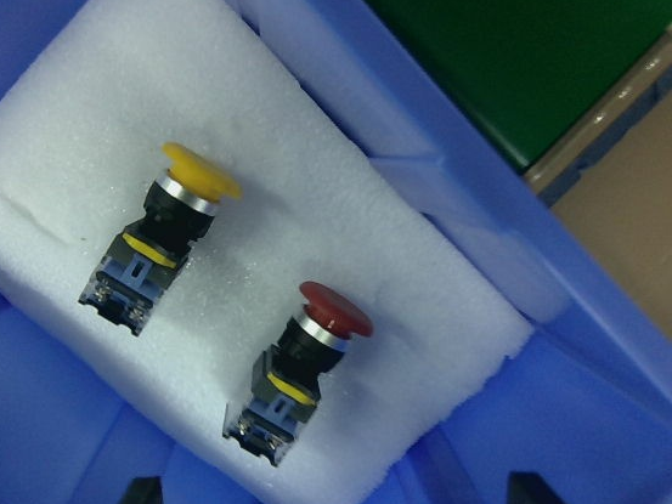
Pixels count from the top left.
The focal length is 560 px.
[request] hey, quick one: which side does the blue bin seen at (20, 451) need to scoot toward to be centred horizontally in the picture?
[reply] right
[request] Where is the red-capped button seen at (329, 309) relative to the yellow-capped button seen at (201, 175) in the image, left or right?
[reply] right
[request] In the wrist camera image, which vertical direction is the red-capped button seen at (329, 309) from the yellow-capped button seen at (201, 175)? Reply with down or up.
[reply] down
